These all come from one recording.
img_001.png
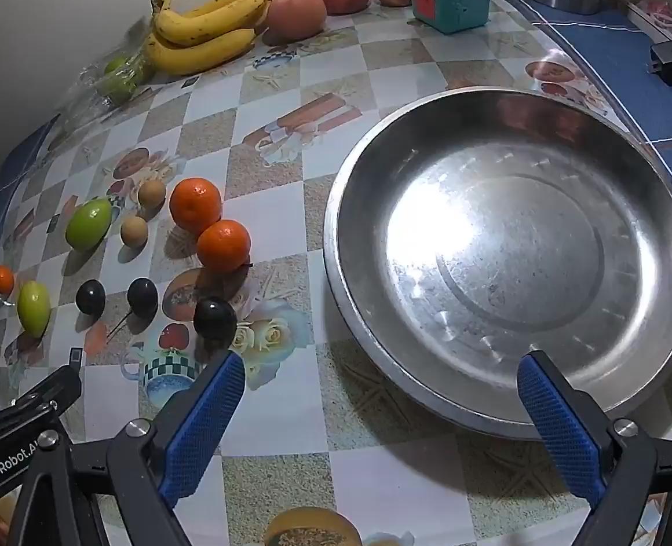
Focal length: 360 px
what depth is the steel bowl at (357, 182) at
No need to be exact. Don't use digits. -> twenty-one centimetres
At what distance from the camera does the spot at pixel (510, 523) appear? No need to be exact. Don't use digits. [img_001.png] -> thirteen centimetres
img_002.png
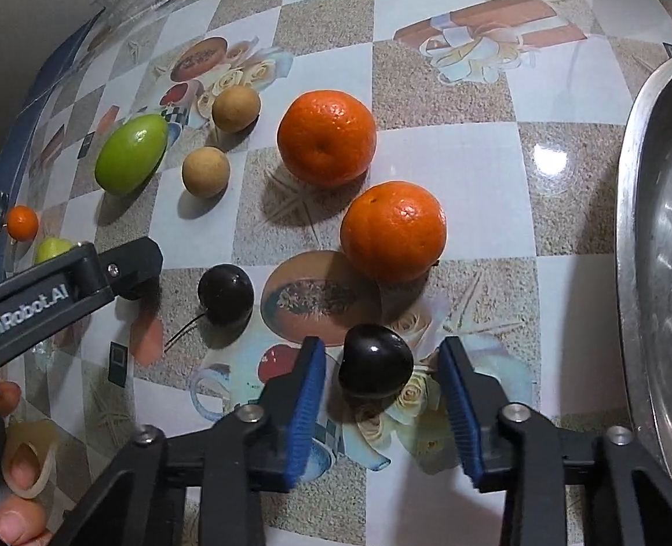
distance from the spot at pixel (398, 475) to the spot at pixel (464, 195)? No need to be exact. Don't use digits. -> twelve centimetres
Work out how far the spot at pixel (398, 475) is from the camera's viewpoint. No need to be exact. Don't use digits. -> twelve centimetres
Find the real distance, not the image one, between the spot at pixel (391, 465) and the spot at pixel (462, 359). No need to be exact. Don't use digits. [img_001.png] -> seven centimetres
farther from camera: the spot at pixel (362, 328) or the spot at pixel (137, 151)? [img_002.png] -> the spot at pixel (137, 151)
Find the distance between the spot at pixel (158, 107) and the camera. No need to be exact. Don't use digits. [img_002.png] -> twenty-one centimetres
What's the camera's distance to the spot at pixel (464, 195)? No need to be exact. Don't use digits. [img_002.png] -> thirteen centimetres
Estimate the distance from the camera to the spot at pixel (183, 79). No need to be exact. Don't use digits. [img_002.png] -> twenty-one centimetres
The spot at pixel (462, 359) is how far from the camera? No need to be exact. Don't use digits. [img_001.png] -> eighteen centimetres
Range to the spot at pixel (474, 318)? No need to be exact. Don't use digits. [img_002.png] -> twelve centimetres
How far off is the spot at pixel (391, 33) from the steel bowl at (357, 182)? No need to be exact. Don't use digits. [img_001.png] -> twenty-five centimetres
